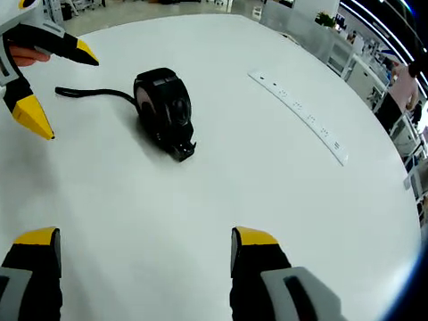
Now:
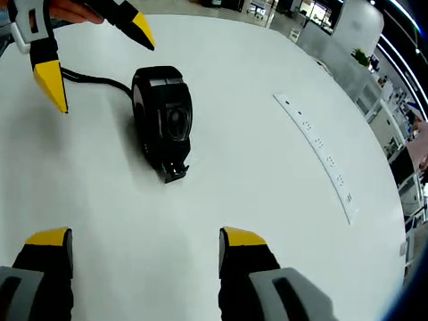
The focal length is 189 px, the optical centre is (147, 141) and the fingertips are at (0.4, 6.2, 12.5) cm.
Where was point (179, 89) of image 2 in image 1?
[177, 84]
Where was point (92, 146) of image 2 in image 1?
[104, 149]
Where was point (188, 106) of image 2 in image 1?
[186, 96]
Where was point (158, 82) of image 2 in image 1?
[159, 82]
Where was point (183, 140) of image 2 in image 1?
[186, 123]
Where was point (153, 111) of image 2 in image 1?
[161, 104]
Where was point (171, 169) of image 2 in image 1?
[182, 149]
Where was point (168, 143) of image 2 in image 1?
[174, 129]
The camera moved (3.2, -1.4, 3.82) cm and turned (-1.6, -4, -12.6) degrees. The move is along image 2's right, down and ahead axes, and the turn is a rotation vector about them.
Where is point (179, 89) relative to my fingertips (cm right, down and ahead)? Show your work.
Match in image 1: (177, 84)
Lens distortion: small
Without the rotation = (177, 84) rotated by (1.6, 4, 12.6) degrees = (204, 87)
Parallax in x = 204 - 179 = 25 px
Pixels from centre = 204 - 147 = 57 px
Depth = (focal length * move right - pixels from centre * move ahead) / parallax = (189 * 3.2 - 57 * 3.82) / 25 = (604.8 - 217.74) / 25 = 387.06 / 25 = 15.5 cm
Right of the camera ≈ 2.7 cm
Down from the camera ≈ -4.4 cm
From the fingertips = (right, down, depth) - fingertips = (2.7, -4.4, 15.5) - (0.4, 6.2, 12.5) = (2.3, -10.6, 3.0) cm
Would closing now pinch that exact spot? no
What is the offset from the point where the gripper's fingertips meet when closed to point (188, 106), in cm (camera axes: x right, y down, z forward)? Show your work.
Match in image 1: (186, 96)
Lens distortion: small
Without the rotation = (186, 96) rotated by (1.6, 4, 12.6) degrees = (210, 101)
Parallax in x = 210 - 188 = 22 px
Pixels from centre = 210 - 147 = 63 px
Depth = (focal length * move right - pixels from centre * move ahead) / parallax = (189 * 3.2 - 63 * 3.82) / 22 = (604.8 - 240.66) / 22 = 364.14 / 22 = 16.6 cm
Right of the camera = (x - centre x) * depth / focal length = (188 - 147) * 16.6 / 189 = 3.6 cm
Down from the camera = (y - centre y) * depth / focal length = (106 - 141) * 16.6 / 189 = -3.1 cm
From the fingertips = (right, down, depth) - fingertips = (3.6, -3.1, 16.6) - (0.4, 6.2, 12.5) = (3.2, -9.3, 4.1) cm
Would closing now pinch that exact spot? no
